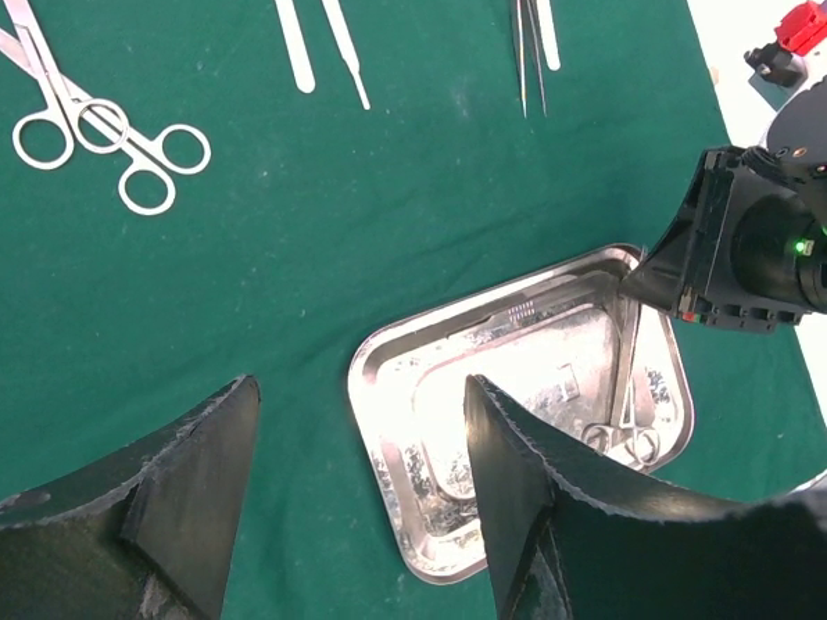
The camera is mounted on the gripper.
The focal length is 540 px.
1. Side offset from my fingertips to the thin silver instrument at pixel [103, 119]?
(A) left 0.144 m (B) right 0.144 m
A
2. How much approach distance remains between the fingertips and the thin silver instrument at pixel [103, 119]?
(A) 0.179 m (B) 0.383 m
A
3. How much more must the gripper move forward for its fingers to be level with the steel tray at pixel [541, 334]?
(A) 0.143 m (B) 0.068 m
A
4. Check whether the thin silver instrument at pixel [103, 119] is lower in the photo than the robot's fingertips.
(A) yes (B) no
B
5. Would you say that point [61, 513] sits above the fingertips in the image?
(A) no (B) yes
A
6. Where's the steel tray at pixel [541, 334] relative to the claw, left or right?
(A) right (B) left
A
